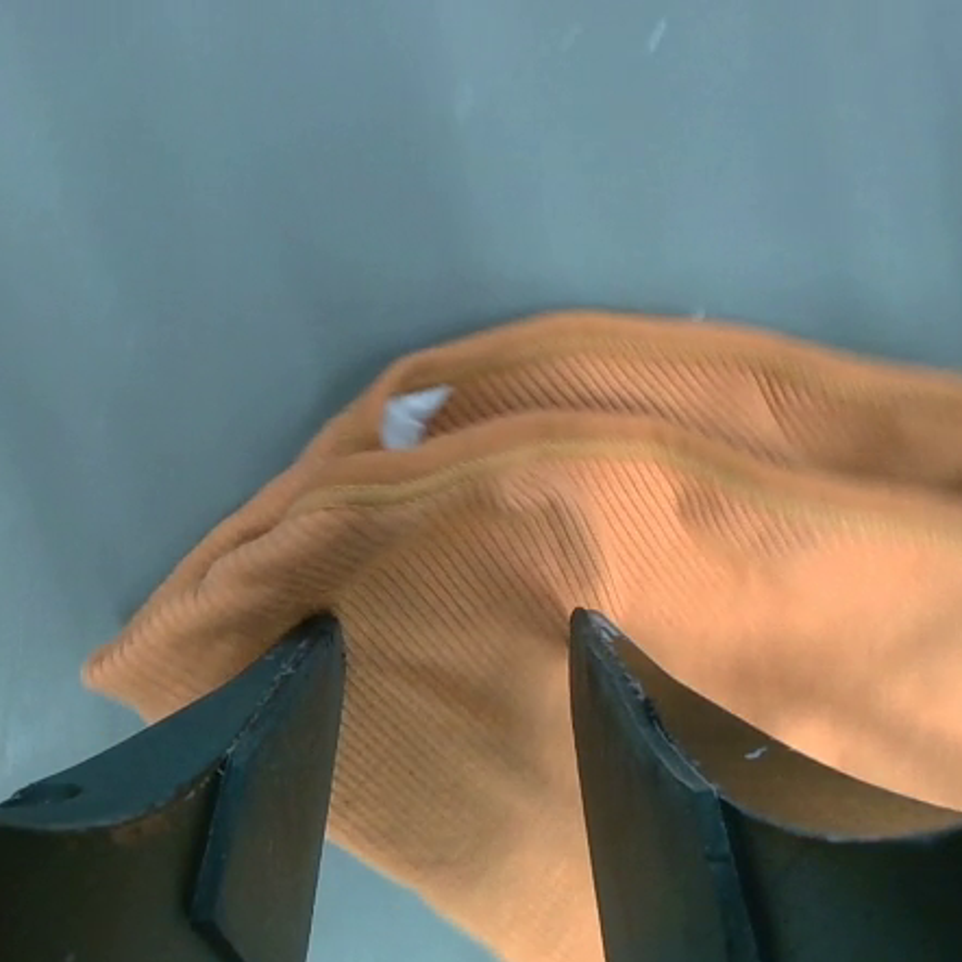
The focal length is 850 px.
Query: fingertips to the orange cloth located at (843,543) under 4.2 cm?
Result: Nope
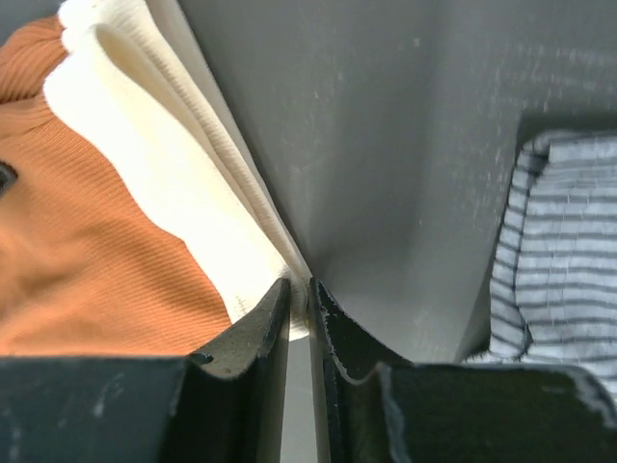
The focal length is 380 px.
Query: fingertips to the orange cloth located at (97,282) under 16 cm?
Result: Yep
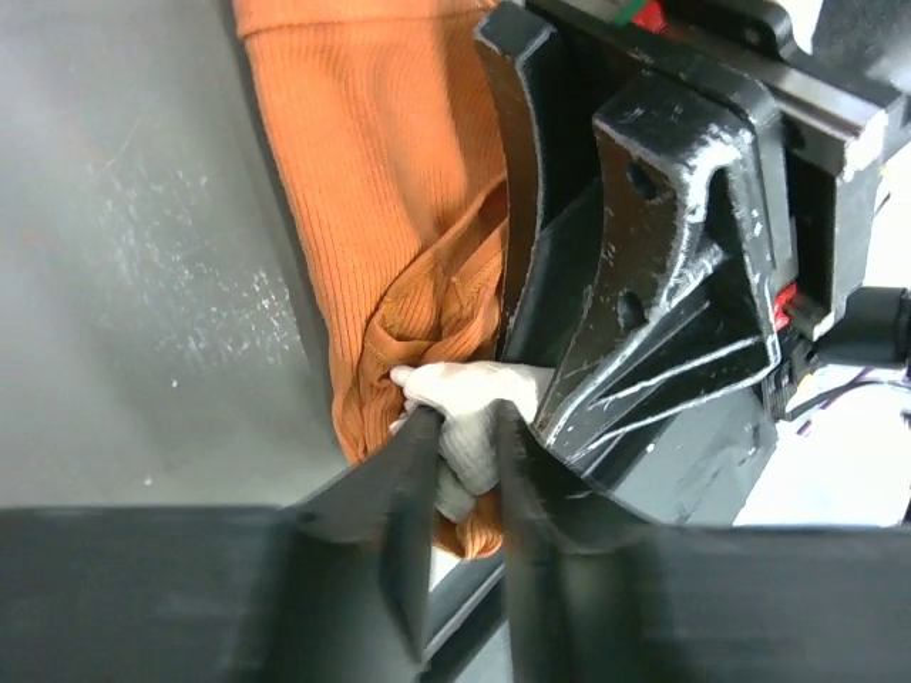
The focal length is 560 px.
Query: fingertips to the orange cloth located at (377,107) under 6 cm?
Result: Nope
